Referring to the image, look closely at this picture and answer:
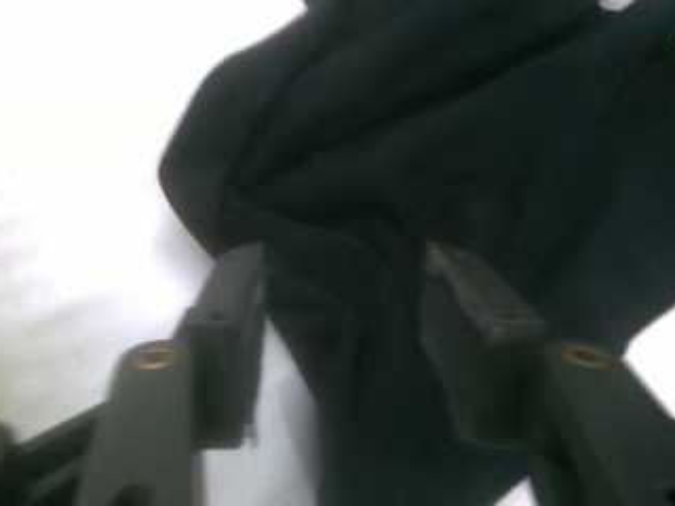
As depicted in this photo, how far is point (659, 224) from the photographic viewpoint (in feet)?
0.761

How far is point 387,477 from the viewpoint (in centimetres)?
14.7

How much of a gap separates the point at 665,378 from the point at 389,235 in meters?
0.130

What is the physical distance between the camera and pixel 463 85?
0.755ft

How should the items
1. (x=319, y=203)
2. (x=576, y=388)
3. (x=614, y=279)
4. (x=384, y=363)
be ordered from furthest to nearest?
(x=614, y=279), (x=319, y=203), (x=384, y=363), (x=576, y=388)

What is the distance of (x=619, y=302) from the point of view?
0.683 feet

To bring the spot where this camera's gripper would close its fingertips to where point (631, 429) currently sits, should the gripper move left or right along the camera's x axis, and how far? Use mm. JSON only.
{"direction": "right", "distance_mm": 36}

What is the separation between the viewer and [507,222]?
0.209 meters

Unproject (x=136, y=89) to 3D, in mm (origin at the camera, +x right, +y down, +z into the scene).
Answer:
(-96, -78, 210)

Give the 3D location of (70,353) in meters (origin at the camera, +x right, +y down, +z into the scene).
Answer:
(-0.093, 0.035, 0.151)

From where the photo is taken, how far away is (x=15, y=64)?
0.669ft

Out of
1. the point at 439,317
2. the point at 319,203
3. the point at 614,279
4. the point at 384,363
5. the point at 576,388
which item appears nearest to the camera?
the point at 576,388

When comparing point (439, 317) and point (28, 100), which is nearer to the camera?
point (439, 317)

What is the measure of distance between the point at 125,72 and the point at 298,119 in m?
0.093

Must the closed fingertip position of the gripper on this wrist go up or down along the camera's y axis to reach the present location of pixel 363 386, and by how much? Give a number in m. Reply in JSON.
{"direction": "down", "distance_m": 0.039}

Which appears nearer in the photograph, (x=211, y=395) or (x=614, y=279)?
(x=211, y=395)

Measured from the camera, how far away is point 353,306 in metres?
0.172

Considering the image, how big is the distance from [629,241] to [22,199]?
26.7 cm

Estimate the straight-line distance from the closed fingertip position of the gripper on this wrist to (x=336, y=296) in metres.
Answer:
0.060

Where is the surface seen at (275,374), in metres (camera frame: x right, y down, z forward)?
(-0.023, 0.043, 0.163)

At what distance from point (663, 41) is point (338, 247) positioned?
0.782 ft

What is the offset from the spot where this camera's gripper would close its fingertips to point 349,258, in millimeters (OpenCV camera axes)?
(4, -5, 64)

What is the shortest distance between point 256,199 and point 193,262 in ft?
0.118

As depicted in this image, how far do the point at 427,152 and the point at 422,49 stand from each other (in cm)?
5.3

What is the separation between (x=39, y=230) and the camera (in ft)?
0.554

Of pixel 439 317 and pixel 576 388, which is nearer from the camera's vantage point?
pixel 576 388

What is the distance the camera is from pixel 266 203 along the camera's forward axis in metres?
0.184
